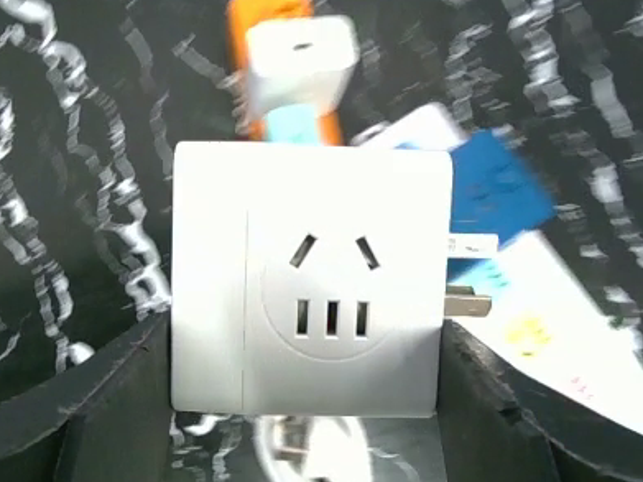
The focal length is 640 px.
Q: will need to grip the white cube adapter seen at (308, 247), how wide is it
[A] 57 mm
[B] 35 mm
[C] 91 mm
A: A
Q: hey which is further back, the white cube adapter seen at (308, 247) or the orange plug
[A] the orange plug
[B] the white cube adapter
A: A
